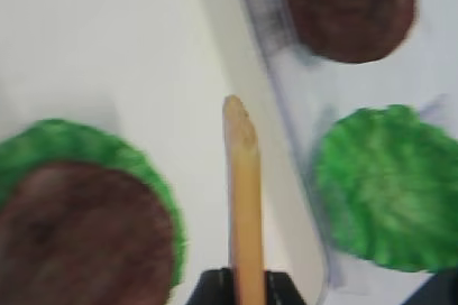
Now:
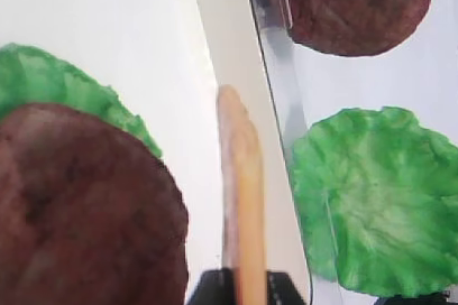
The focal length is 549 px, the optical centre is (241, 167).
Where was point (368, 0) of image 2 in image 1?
[363, 14]
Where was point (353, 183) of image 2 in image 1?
[371, 173]
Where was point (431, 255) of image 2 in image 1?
[444, 234]
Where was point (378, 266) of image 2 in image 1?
[403, 245]
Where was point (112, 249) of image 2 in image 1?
[105, 254]
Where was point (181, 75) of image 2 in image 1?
[195, 99]
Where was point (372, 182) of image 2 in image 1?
[386, 171]
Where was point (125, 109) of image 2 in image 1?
[131, 148]
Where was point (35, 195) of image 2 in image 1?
[40, 225]
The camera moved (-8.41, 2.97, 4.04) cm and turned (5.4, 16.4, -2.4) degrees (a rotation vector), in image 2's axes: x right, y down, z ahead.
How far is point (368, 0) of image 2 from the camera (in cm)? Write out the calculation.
In image 1: (363, 14)
Lens distortion: small
With the camera's turn undone = (363, 14) rotated by (-5.4, -16.4, 2.4) degrees = (208, 73)
Disparity in x = 208 - 368 = -160 px
Pixels from centre = 208 - 241 = -33 px
Depth = (focal length · move right - pixels from centre · move ahead) / disparity = (549 · (-8.41) - (-33) · 4.04) / (-160) = (-4617.09 - (-133.32)) / (-160) = -4483.77 / (-160) = 28.0 cm
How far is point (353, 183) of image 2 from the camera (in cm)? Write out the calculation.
In image 1: (371, 173)
Lens distortion: small
With the camera's turn undone = (371, 173) rotated by (-5.4, -16.4, 2.4) degrees = (210, 227)
Disparity in x = 210 - 353 = -143 px
Pixels from centre = 210 - 241 = -31 px
Depth = (focal length · move right - pixels from centre · move ahead) / disparity = (549 · (-8.41) - (-31) · 4.04) / (-143) = (-4617.09 - (-125.24)) / (-143) = -4491.85 / (-143) = 31.4 cm
